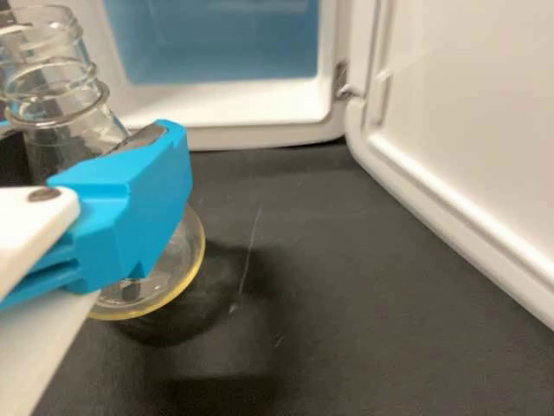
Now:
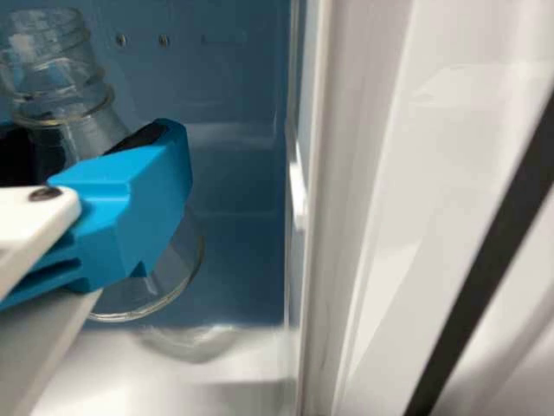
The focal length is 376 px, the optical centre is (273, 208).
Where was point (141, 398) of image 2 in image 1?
[230, 104]
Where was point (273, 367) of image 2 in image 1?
[314, 90]
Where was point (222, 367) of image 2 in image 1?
[279, 93]
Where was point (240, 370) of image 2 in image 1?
[292, 93]
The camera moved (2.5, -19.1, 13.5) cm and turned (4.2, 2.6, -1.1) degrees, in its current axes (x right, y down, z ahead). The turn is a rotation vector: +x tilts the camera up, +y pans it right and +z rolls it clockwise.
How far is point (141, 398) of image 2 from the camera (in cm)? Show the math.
Match in image 1: (230, 104)
Lens distortion: small
Corrected for the turn = (230, 104) rotated by (-4.2, -2.6, 1.1) degrees = (215, 132)
Parallax in y = 132 - 398 = -266 px
Pixels from centre = 132 - 208 = -76 px
Depth = (focal length × move down - pixels from centre × move ahead) / parallax = (376 × (-19.1) - (-76) × 13.5) / (-266) = (-7181.6 - (-1026)) / (-266) = -6155.6 / (-266) = 23.1 cm
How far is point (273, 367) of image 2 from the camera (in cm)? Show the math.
Match in image 1: (314, 90)
Lens distortion: small
Corrected for the turn = (314, 90) rotated by (-4.2, -2.6, 1.1) degrees = (298, 121)
Parallax in y = 121 - 367 = -246 px
Pixels from centre = 121 - 208 = -87 px
Depth = (focal length × move down - pixels from centre × move ahead) / parallax = (376 × (-19.1) - (-87) × 13.5) / (-246) = (-7181.6 - (-1174.5)) / (-246) = -6007.1 / (-246) = 24.4 cm
